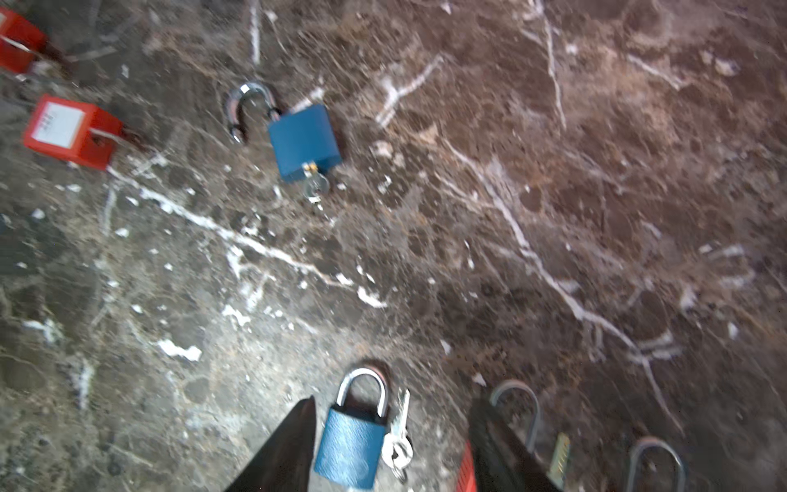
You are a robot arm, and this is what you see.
Query: Rotating the picture 90 degrees counterclockwise, which would sit farther right, the steel shackle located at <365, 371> or the blue padlock located at <351, 445>?
Result: the blue padlock
Query: If this photo were flipped left-to-right, would the steel shackle appear to the left or right of the red padlock located at <72, 130>?
Result: left
Query: Picture this frame reflected across its vertical center line. On which side of the red padlock located at <72, 130>, left or right, does the blue padlock located at <351, 445> land?
Result: left
